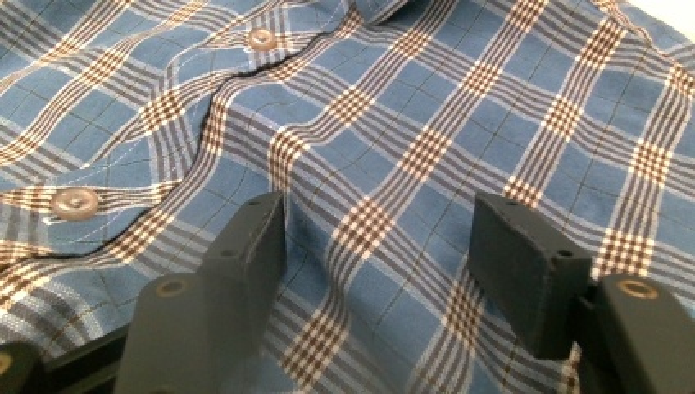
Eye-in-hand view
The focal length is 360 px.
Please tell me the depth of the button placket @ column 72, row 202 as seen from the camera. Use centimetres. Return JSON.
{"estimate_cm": 9.6}
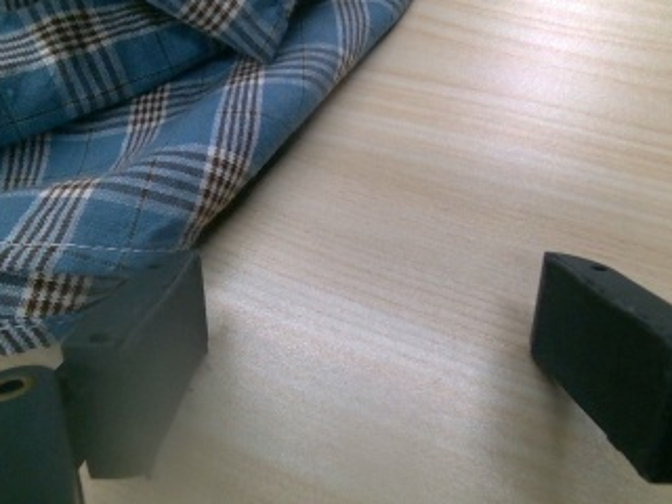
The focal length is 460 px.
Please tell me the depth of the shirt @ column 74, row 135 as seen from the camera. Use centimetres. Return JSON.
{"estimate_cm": 14.4}
